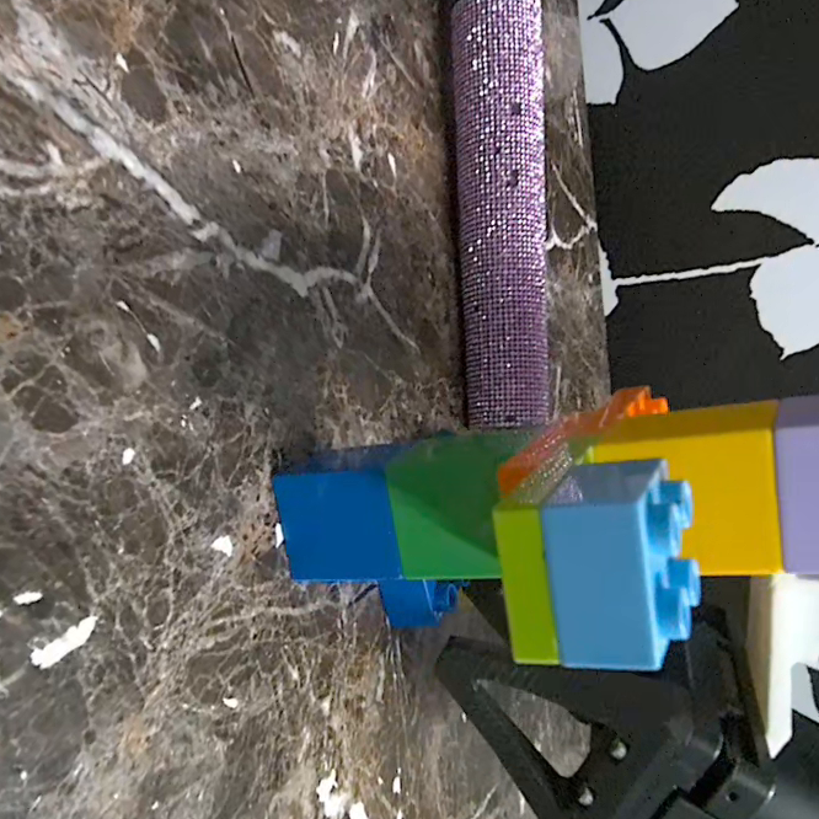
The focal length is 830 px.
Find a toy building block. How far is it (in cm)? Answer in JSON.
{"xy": [589, 518], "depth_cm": 16.1}
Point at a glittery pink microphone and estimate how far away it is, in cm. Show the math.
Position in the image: (502, 170)
Edges: (447, 142), (544, 142)
Size in the image = 544 - 447 = 97 px
Actual size: about 4.3 cm
Distance = focal length * actual size / size in the image = 830 * 4.3 / 97 = 36.8 cm
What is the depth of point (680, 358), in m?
0.699
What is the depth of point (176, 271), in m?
0.219
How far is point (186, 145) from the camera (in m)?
0.226
